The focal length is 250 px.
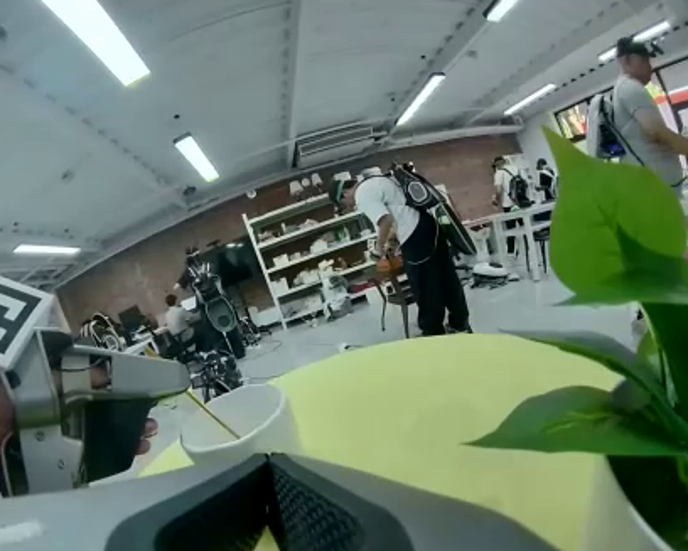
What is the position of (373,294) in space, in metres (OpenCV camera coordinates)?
(0.449, 0.274, 3.959)

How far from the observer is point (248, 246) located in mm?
4154

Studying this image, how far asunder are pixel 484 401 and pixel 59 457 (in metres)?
0.360

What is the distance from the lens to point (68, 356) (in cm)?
9.6

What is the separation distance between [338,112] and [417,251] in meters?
2.760

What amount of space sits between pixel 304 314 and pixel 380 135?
3205mm

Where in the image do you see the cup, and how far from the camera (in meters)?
(247, 410), 0.205 meters

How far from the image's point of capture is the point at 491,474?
154 mm

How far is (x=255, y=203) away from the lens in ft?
14.186

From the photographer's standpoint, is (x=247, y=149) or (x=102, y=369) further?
(x=247, y=149)

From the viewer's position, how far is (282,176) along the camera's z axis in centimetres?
442.3

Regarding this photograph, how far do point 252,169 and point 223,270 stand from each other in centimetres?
184.4

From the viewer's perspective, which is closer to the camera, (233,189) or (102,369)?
(102,369)

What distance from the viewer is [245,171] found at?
414.2cm

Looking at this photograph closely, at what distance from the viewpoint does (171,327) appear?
3.072 metres

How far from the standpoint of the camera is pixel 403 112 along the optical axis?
332.3 centimetres

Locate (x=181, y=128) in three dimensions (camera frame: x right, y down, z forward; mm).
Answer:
(-1673, -1748, 2368)

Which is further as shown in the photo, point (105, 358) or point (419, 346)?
point (419, 346)

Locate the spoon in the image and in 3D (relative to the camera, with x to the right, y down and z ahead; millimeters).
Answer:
(213, 420), at (-113, 130, 183)
